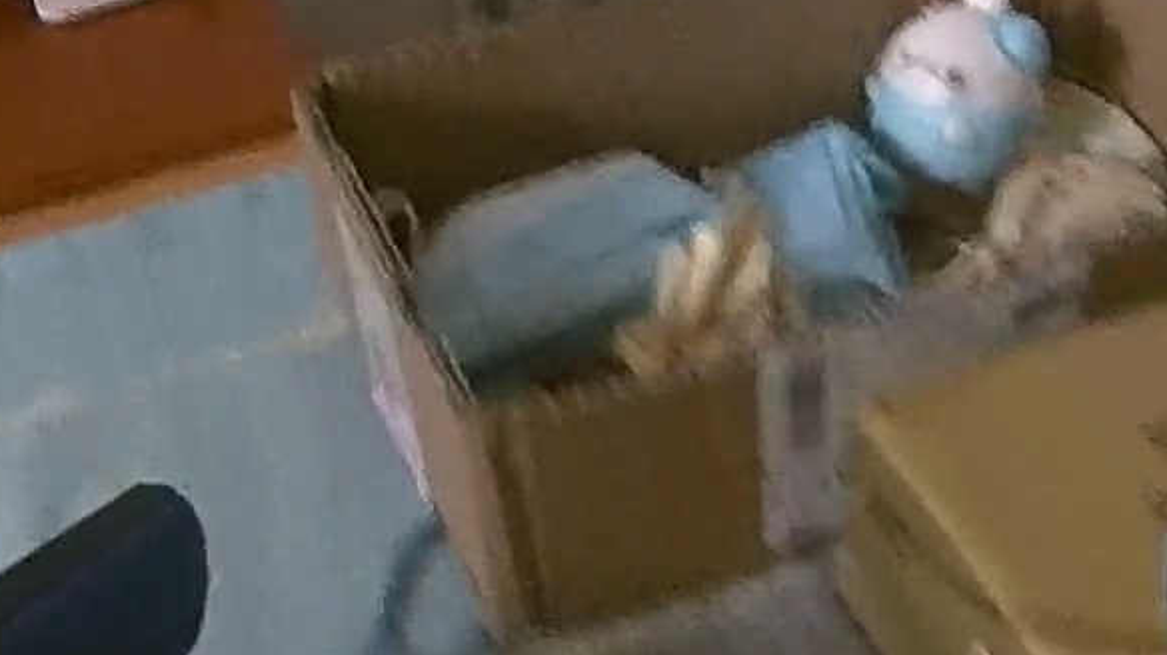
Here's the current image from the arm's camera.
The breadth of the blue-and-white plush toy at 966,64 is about 4.5 cm.
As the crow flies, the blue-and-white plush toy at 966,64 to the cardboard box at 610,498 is 16.3 cm.
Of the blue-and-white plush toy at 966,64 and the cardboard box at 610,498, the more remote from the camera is the blue-and-white plush toy.
